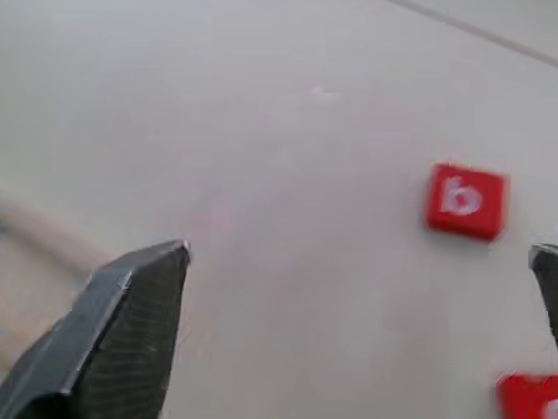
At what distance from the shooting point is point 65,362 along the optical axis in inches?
2.35

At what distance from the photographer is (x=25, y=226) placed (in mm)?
205

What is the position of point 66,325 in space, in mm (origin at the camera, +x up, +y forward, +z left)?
(-16, 65, 29)

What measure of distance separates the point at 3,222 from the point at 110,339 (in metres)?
0.170

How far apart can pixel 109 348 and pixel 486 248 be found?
0.552 feet

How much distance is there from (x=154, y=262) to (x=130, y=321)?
0.015m

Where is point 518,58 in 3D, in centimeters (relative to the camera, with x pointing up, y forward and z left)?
(8.4, 27.2, -13.3)

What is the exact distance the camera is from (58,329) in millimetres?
65

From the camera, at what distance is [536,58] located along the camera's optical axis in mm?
272

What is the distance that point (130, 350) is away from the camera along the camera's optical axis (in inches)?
2.79

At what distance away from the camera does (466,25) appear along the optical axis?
29.3cm

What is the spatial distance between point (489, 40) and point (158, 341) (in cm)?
27.4

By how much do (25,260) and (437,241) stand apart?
0.166m

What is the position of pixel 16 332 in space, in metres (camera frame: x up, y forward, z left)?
(-0.044, 0.174, 0.094)

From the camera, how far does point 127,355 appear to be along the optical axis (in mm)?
69

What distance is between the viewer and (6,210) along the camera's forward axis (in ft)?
0.691

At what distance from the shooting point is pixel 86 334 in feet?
0.210
